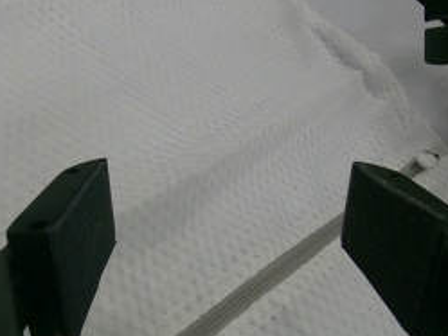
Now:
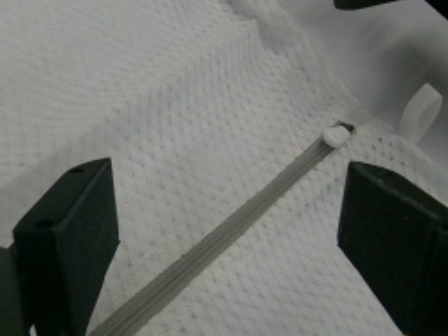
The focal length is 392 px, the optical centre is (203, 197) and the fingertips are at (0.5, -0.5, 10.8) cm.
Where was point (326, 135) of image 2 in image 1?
[419, 158]
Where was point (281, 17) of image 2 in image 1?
[382, 69]
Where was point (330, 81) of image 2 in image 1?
[417, 121]
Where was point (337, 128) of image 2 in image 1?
[426, 154]
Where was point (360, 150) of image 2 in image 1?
[444, 173]
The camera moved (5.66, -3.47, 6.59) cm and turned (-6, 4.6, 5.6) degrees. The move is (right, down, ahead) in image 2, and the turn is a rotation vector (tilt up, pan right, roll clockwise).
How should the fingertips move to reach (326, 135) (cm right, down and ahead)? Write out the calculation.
In image 1: (419, 158)
Lens distortion: small
Without the rotation = (419, 158) rotated by (6, -4.6, -5.6) degrees = (377, 99)
Parallax in x = 377 − 326 = 51 px
Pixels from centre = 377 − 203 = 174 px
Depth = (focal length × move right − pixels from centre × move ahead) / parallax = (392 × 5.66 − 174 × 6.59) / 51 = (2218.72 − 1146.66) / 51 = 1072.06 / 51 = 21.0 cm
Right of the camera = (x − centre x) × depth / focal length = (326 − 203) × 21.0 / 392 = 6.6 cm
Down from the camera = (y − centre y) × depth / focal length = (135 − 197) × 21.0 / 392 = -3.3 cm
Offset = (right, down, depth) − fingertips = (6.6, -3.3, 21.0) − (0.5, -0.5, 10.8) = (6.1, -2.8, 10.2) cm
Between the fingers? no
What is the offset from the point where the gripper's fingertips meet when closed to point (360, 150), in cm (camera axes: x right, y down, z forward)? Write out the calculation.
In image 1: (444, 173)
Lens distortion: too large to triangulate
Depth ≈ 21.3 cm
Right of the camera = (x − centre x) × depth / focal length = (360 − 203) × 21.3 / 392 = 8.5 cm
Down from the camera = (y − centre y) × depth / focal length = (150 − 197) × 21.3 / 392 = -2.6 cm
Offset = (right, down, depth) − fingertips = (8.5, -2.6, 21.3) − (0.5, -0.5, 10.8) = (8.0, -2.1, 10.5) cm
Between the fingers? no
